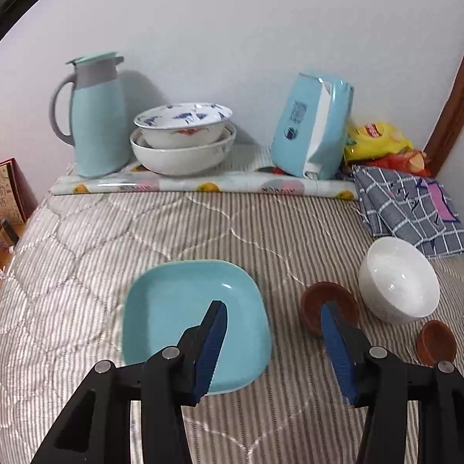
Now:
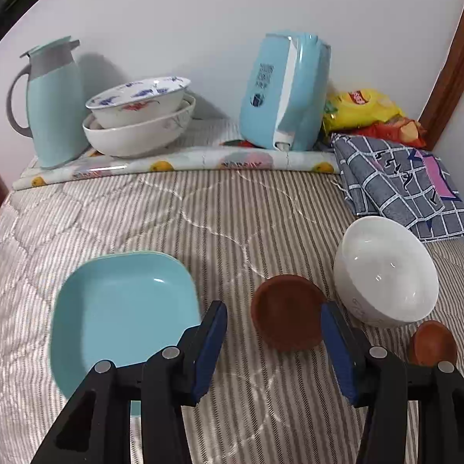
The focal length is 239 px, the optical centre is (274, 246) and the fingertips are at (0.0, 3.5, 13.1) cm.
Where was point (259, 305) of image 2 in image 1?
[306, 304]
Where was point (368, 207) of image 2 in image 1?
[382, 229]
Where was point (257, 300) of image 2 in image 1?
[304, 301]
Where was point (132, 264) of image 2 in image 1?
[198, 271]
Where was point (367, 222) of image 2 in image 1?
[384, 242]
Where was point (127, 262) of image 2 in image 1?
[193, 269]
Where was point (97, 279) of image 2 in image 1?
[162, 283]
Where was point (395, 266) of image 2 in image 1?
[406, 277]
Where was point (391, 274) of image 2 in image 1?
[403, 283]
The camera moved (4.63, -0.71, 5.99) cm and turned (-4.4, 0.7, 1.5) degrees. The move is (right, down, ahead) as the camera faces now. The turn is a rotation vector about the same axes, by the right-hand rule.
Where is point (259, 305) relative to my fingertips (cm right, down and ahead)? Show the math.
Match in image 1: (306, 304)
Lens distortion: small
Corrected for the turn = (306, 304) rotated by (4.4, -0.7, -1.5) degrees = (304, 284)
Shift in x = 304 - 259 = 45 px
Pixels from centre = 304 - 274 = 30 px
Depth = (focal length · move right - pixels from centre · move ahead) / shift = (239 · 4.63 - 30 · 5.99) / 45 = (1106.57 - 179.7) / 45 = 926.87 / 45 = 20.6 cm
Right of the camera = (x - centre x) · depth / focal length = (259 - 274) · 20.6 / 239 = -1.3 cm
Down from the camera = (y - centre y) · depth / focal length = (305 - 246) · 20.6 / 239 = 5.1 cm
Offset = (right, down, depth) - fingertips = (-1.3, 5.1, 20.6) - (0.0, 3.5, 13.1) = (-1.3, 1.6, 7.5) cm
Would the fingertips close on that exact spot? no
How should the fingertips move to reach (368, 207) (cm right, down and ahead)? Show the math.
Match in image 1: (382, 229)
Lens distortion: too large to triangulate
Depth by eye ≈ 32.3 cm
Right of the camera ≈ 13.6 cm
Down from the camera ≈ -5.5 cm
Offset = (right, down, depth) - fingertips = (13.6, -5.5, 32.3) - (0.0, 3.5, 13.1) = (13.6, -9.0, 19.2) cm
Would the fingertips close on that exact spot? no
